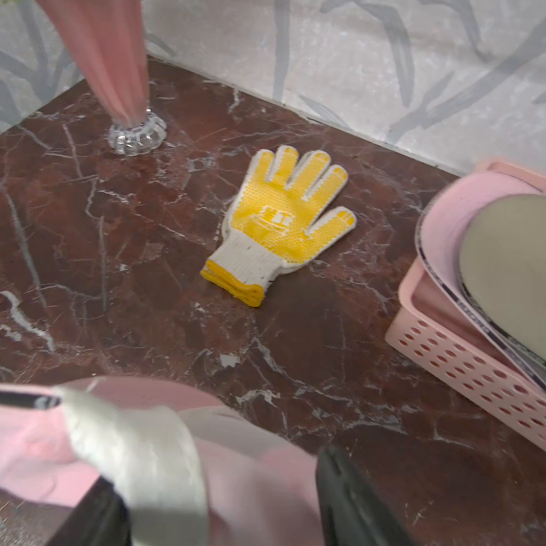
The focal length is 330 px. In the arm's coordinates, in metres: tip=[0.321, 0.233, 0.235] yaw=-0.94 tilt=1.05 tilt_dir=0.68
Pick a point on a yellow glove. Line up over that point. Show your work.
Yellow glove: at (275, 236)
Where the gripper would land: (253, 489)
Error right in the picture ≈ 0.034 m
Error up in the picture ≈ 0.239 m
Picture right, in the arm's axes = (cos(yaw), sin(yaw)) = (cos(-0.94), sin(-0.94)) = (0.590, -0.808)
Picture up, in the arm's axes = (-sin(yaw), cos(yaw)) = (0.808, 0.590)
Move = error right × picture right + error up × picture up = 0.034 × (0.590, -0.808) + 0.239 × (0.808, 0.590) = (0.213, 0.114) m
Goal = tip + move = (0.321, 0.233) + (0.213, 0.114) = (0.534, 0.347) m
Length of the move = √(0.213² + 0.114²) = 0.242 m
Lined up already (within 0.02 m)? 0.242 ≥ 0.02, so no
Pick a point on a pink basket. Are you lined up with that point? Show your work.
Pink basket: at (431, 333)
Where the gripper would land: (253, 489)
Error right in the picture ≈ 0.153 m
Error up in the picture ≈ 0.101 m
Picture right, in the arm's axes = (cos(yaw), sin(yaw)) = (cos(-0.94), sin(-0.94)) = (0.590, -0.808)
Picture up, in the arm's axes = (-sin(yaw), cos(yaw)) = (0.808, 0.590)
Move = error right × picture right + error up × picture up = 0.153 × (0.590, -0.808) + 0.101 × (0.808, 0.590) = (0.172, -0.064) m
Goal = tip + move = (0.321, 0.233) + (0.172, -0.064) = (0.493, 0.169) m
Length of the move = √(0.172² + (-0.064)²) = 0.184 m
Lined up (within 0.02 m)? 0.184 ≥ 0.02, so no
